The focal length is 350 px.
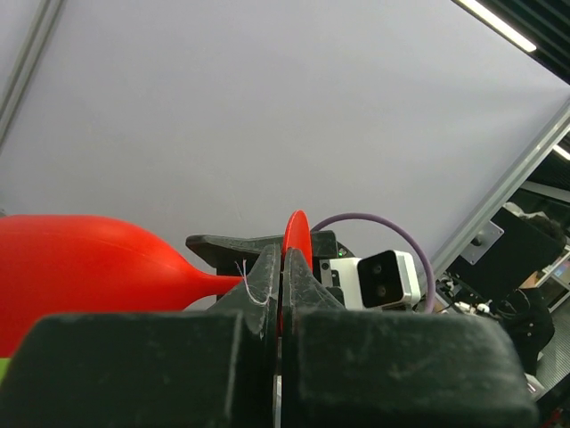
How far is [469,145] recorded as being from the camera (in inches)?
28.48

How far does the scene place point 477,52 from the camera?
68.3 cm

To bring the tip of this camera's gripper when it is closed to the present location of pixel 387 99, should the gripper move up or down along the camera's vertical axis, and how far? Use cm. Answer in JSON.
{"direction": "up", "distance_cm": 25.8}

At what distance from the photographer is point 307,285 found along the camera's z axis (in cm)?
10.0

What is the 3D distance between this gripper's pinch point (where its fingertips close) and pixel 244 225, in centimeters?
67.7

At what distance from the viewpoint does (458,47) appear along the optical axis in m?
0.69

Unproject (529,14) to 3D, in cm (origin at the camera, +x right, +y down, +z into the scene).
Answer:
(147.7, -121.4, 208.9)

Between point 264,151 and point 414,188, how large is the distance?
1.113ft

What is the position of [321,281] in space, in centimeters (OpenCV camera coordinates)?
(2.9, 5.2, 28.0)

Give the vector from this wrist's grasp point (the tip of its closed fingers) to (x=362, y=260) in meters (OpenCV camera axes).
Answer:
(0.067, 0.021, 0.144)

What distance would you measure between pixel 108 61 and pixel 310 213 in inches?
22.26

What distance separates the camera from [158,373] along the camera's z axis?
31mm

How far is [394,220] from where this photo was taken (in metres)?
0.78

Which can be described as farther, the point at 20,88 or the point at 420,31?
the point at 20,88

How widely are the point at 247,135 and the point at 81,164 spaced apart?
0.41 meters

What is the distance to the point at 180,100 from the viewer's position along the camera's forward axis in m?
0.77

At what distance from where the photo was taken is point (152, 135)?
79.8cm

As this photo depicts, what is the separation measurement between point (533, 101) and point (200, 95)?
687mm

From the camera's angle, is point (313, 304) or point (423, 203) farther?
point (423, 203)

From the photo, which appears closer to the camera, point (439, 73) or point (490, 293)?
point (439, 73)

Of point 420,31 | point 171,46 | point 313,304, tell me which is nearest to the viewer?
point 313,304

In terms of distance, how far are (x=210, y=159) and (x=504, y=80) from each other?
63.2cm

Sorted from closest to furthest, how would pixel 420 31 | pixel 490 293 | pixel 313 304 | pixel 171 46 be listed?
pixel 313 304 → pixel 420 31 → pixel 171 46 → pixel 490 293

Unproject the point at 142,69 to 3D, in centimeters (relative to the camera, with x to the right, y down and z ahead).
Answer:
(-31.5, -32.5, 76.8)

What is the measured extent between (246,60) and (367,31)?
256 mm

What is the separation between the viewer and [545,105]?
27.16 inches

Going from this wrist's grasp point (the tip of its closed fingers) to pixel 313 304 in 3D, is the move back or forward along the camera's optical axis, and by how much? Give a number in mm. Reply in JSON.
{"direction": "back", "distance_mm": 64}
